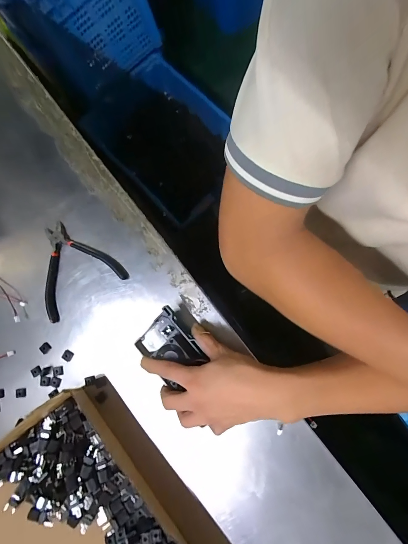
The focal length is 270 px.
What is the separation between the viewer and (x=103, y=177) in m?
0.440

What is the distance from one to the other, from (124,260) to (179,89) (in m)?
1.042

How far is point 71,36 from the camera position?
35.00 inches

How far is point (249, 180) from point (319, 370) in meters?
0.198

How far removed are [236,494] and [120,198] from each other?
44.8 centimetres

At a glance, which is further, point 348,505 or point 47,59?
point 47,59

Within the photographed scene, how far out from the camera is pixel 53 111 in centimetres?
46.4

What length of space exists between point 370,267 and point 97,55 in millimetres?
1141

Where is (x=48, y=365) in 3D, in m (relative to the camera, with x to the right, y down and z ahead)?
(-0.231, 0.139, 0.402)

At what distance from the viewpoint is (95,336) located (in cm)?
40.7

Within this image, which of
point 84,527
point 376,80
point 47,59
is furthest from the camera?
point 47,59

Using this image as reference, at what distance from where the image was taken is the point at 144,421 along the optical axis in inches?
14.64

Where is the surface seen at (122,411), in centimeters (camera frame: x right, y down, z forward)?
(-11.8, 20.0, 39.0)

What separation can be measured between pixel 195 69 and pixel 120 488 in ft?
5.713

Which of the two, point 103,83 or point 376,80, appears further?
point 103,83

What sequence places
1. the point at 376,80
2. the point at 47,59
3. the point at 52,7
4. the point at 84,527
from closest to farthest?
the point at 376,80, the point at 84,527, the point at 52,7, the point at 47,59

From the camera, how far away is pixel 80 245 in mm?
414

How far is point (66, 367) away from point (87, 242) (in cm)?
18.7

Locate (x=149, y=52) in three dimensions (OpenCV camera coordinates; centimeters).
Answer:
(-20.4, -82.2, 101.8)

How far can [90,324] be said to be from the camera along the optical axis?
16.13 inches

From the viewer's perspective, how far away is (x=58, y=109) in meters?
0.462

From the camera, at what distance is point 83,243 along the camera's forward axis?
42.0cm
